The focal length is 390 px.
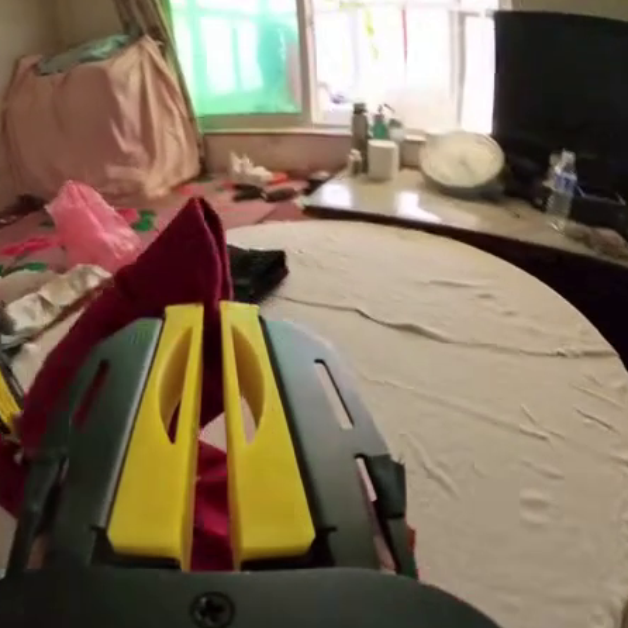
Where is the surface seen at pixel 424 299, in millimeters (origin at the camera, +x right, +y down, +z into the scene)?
(234, -31, 832)

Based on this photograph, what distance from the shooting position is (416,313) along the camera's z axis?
2.589 ft

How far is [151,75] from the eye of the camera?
1601mm

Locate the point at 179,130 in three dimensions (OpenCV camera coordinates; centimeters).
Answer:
(-64.0, -93.9, 178.2)

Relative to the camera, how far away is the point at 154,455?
0.222ft

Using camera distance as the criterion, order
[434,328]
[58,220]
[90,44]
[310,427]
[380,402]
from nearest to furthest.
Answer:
[310,427] → [380,402] → [434,328] → [58,220] → [90,44]

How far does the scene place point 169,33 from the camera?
1.64m

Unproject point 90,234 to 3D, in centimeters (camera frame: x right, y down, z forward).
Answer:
(-64.5, -24.0, 101.3)

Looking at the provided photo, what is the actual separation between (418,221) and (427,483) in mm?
835

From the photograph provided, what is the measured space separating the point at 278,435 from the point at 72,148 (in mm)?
2130

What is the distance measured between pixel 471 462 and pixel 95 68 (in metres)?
2.04

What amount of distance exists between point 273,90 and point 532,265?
1494 millimetres

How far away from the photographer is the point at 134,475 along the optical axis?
6.3 centimetres

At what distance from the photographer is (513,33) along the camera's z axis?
1144 mm

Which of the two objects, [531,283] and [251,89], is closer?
[531,283]

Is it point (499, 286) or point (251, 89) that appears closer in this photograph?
point (499, 286)

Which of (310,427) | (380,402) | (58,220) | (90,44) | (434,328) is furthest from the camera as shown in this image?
(90,44)

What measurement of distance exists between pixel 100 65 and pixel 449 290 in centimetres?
177.2

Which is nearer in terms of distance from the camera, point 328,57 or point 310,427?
point 310,427

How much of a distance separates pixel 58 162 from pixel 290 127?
1229 mm

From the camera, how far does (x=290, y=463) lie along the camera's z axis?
2.87 inches

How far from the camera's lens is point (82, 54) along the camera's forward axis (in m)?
1.50

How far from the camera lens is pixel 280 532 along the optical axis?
0.06 meters
